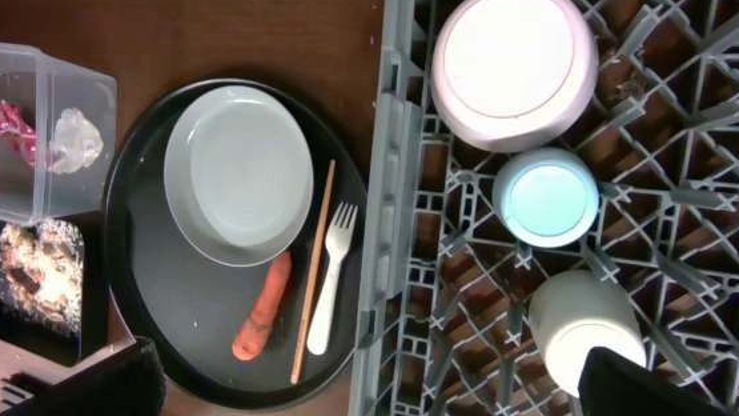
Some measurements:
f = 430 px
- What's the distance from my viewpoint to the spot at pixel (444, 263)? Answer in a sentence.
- From the viewpoint of this photo, the spot at pixel (444, 263) is 39.7 cm away.
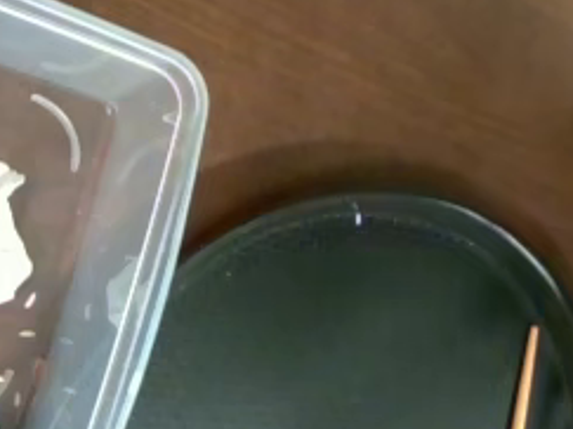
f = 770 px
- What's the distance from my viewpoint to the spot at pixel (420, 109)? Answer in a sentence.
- From the viewpoint of this photo, the spot at pixel (420, 109) is 44.0 cm away.
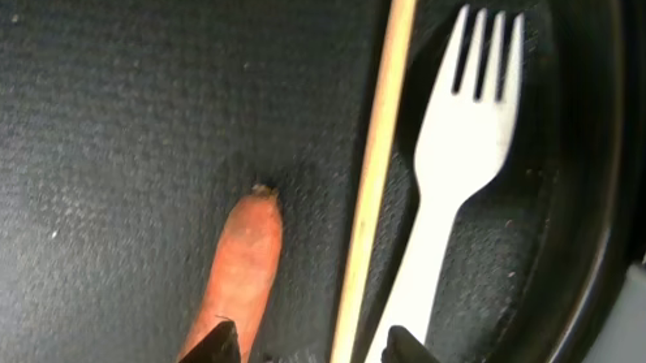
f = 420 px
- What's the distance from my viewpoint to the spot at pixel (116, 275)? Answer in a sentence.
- From the viewpoint of this photo, the spot at pixel (116, 275) is 16.1 cm away.
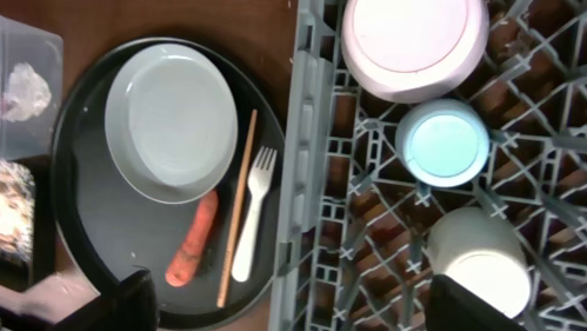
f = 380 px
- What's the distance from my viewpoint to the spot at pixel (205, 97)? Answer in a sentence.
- From the viewpoint of this photo, the spot at pixel (205, 97) is 44.3 cm away.
